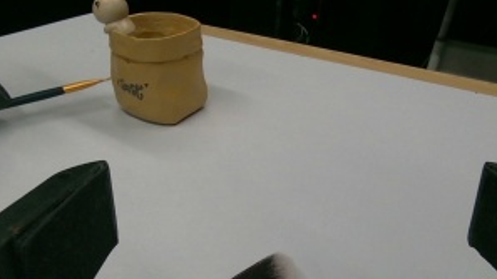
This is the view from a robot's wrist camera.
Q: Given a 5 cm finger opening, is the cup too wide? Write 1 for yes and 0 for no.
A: 1
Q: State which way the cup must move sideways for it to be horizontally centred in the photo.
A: Right.
